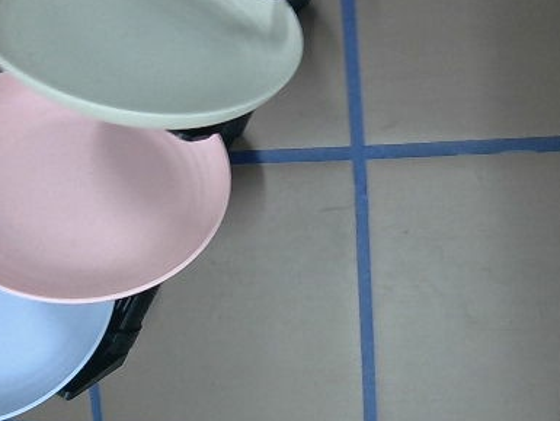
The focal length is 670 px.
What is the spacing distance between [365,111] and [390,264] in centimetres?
11.1

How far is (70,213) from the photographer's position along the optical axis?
45.9 cm

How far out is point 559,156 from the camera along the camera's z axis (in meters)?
0.449

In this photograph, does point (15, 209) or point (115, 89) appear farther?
point (15, 209)

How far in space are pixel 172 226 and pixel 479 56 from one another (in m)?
0.234

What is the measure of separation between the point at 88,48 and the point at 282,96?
5.91 inches

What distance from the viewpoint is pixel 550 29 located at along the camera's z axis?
0.440 m

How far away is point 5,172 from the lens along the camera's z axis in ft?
1.519

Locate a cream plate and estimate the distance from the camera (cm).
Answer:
(127, 22), 42.6 cm

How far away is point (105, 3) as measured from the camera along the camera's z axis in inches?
16.90

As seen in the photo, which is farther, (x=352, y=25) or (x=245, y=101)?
(x=352, y=25)

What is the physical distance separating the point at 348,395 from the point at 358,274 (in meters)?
0.097

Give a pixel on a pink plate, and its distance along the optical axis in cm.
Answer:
(67,206), 46.2 cm

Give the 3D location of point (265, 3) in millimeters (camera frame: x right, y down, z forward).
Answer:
(-10, -138, 460)

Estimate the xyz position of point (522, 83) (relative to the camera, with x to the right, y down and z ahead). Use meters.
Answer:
(0.160, -0.083, 0.449)

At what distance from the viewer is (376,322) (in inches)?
19.71

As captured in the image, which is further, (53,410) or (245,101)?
(53,410)

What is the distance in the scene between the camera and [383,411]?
0.509 metres

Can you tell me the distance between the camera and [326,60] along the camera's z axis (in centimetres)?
48.4
